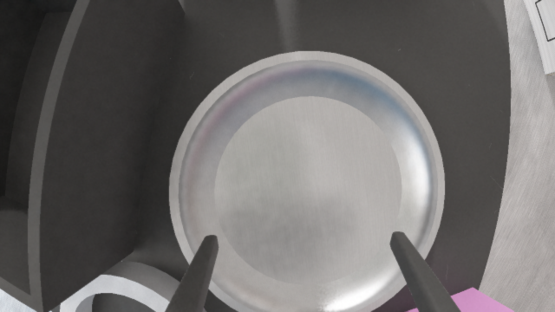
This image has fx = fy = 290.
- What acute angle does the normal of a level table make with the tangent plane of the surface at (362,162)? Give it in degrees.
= 90
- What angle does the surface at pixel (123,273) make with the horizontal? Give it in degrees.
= 89
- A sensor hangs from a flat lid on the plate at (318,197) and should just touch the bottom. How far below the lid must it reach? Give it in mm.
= 15
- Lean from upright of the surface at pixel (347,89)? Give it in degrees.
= 57
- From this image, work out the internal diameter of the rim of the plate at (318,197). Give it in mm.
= 133
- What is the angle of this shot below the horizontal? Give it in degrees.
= 87
